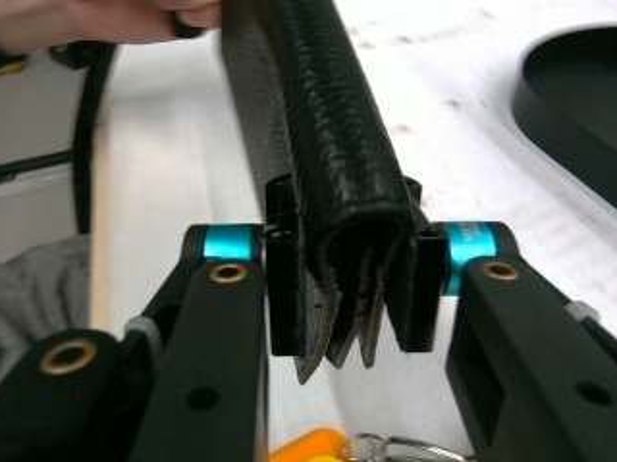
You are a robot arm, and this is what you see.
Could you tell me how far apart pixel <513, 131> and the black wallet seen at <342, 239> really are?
9.9 inches.
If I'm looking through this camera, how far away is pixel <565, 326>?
2.4 inches.
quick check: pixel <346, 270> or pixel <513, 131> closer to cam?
Pixel <346, 270>.
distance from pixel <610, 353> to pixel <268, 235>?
2.4 inches.
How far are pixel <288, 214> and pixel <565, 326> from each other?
2.3 inches.
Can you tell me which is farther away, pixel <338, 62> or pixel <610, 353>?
Pixel <338, 62>.
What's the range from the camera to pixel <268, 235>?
3.4 inches.
